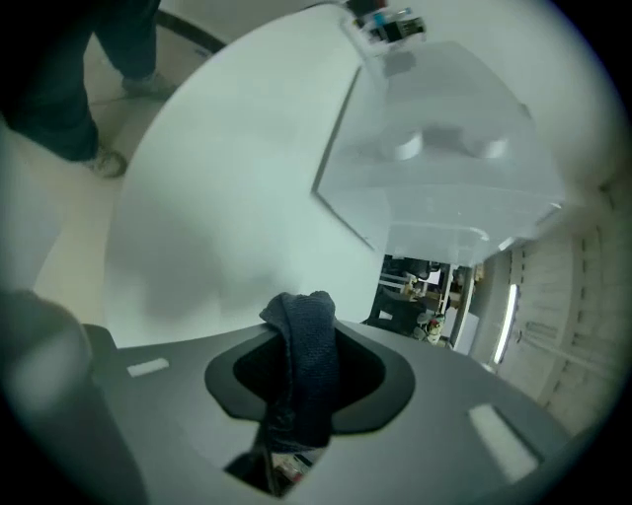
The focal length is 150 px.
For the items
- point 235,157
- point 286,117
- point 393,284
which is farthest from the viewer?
point 393,284

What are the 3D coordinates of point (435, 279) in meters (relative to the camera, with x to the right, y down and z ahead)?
(1.920, 0.494, 1.974)

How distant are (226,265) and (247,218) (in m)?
0.051

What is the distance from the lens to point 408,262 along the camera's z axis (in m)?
1.745

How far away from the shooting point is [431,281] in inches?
80.68

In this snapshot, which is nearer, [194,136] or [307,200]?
[194,136]

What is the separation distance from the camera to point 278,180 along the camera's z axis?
15.6 centimetres

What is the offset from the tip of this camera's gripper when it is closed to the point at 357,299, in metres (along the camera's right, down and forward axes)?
(0.122, 0.084, 0.277)

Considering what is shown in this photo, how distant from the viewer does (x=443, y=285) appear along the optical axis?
2.095 m

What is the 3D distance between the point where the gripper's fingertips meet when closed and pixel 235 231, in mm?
103

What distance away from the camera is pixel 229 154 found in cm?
11.2

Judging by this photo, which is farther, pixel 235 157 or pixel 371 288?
pixel 371 288

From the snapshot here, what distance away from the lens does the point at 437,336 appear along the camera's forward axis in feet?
3.642

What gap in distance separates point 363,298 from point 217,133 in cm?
46.2

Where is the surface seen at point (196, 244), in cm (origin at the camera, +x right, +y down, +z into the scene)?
(-10.4, -0.4, 10.9)

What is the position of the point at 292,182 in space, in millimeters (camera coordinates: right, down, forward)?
(-27, -79, 169)

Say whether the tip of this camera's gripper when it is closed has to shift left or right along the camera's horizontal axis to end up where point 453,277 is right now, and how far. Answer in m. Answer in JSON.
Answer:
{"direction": "right", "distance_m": 2.385}

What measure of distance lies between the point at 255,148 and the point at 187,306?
167mm

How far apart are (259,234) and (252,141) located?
0.096m

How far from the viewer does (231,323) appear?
0.144 metres

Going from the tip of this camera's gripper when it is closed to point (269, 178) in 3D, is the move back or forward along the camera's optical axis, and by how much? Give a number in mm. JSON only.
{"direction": "forward", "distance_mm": 40}

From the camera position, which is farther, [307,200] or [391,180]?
[307,200]

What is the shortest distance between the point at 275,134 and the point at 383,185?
0.128m

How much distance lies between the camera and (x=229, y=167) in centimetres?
11.5

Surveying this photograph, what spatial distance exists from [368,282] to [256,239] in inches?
14.00

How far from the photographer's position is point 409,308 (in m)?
1.473

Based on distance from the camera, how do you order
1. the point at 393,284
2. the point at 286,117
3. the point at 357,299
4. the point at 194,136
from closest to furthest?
the point at 194,136, the point at 286,117, the point at 357,299, the point at 393,284
